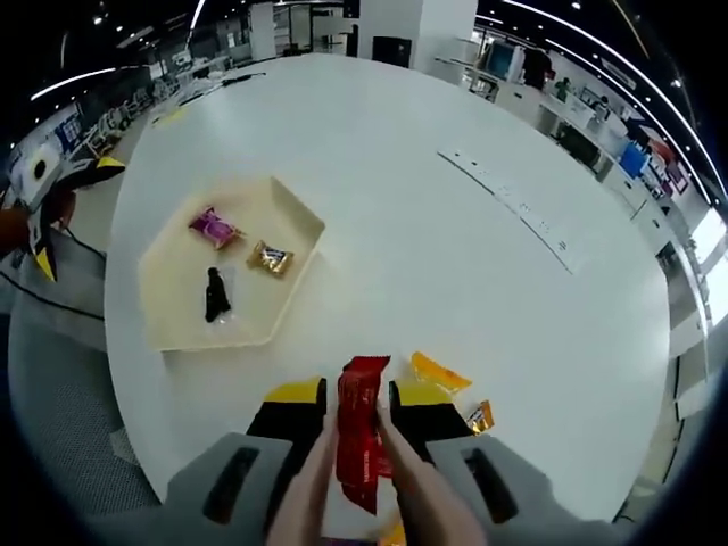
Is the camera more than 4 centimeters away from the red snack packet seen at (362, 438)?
Yes
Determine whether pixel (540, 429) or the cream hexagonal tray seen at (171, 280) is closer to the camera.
pixel (540, 429)
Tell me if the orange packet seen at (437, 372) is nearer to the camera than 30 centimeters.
Yes
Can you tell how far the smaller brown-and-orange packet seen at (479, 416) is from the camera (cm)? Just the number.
15.4
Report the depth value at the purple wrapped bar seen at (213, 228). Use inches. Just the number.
8.7
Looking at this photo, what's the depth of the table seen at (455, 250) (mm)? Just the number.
248
